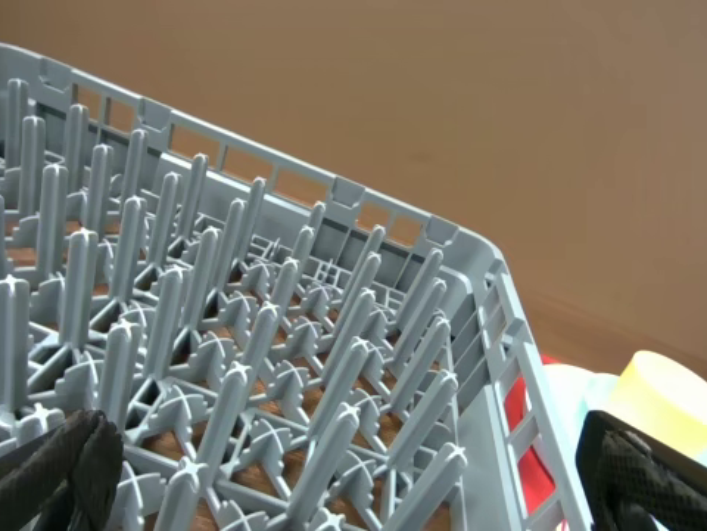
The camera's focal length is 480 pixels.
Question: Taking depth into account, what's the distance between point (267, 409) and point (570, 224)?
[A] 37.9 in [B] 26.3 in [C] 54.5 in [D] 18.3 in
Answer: [D]

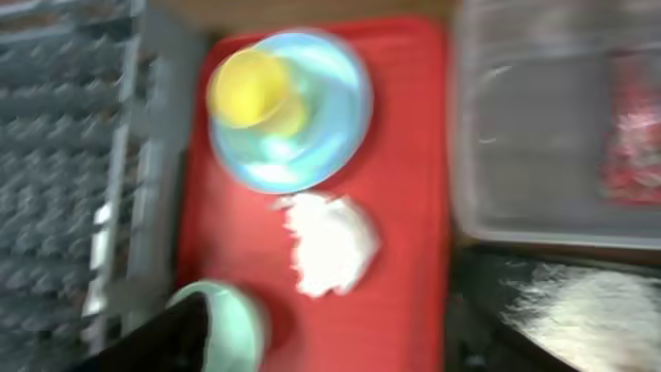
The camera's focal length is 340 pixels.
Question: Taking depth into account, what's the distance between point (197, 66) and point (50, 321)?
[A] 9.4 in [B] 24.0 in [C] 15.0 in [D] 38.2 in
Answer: [C]

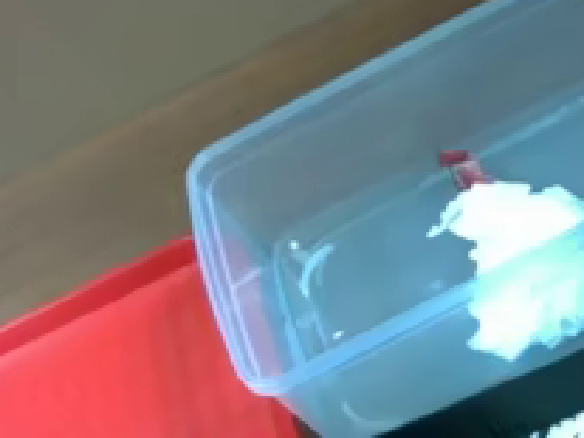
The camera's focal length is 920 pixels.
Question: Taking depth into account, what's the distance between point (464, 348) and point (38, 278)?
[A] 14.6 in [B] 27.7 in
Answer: [A]

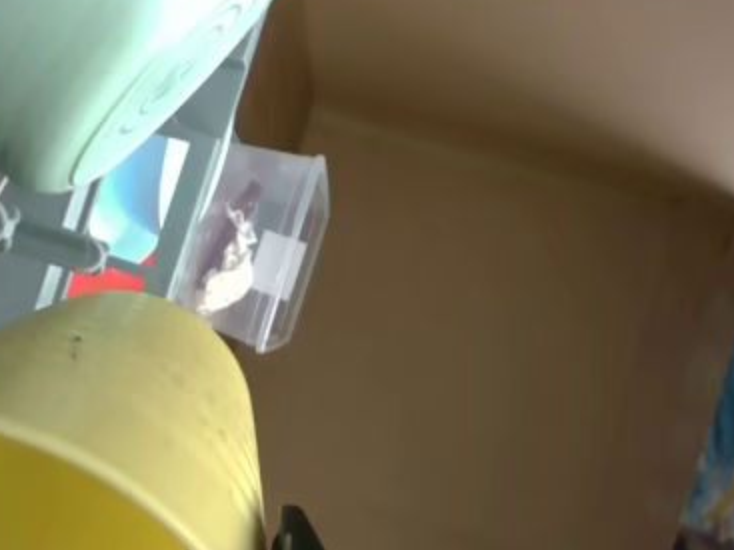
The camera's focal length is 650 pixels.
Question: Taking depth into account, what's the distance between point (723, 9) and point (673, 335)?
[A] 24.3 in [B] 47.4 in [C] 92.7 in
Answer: [A]

